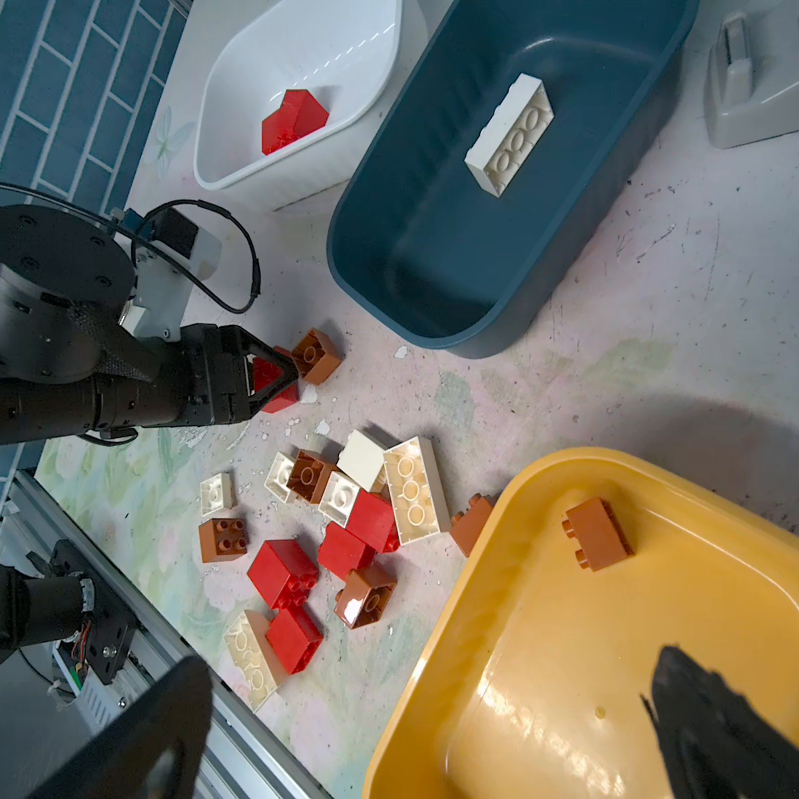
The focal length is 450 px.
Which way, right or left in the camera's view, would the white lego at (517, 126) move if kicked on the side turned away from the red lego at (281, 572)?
left
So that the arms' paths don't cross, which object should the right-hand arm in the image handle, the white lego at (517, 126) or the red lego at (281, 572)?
the white lego
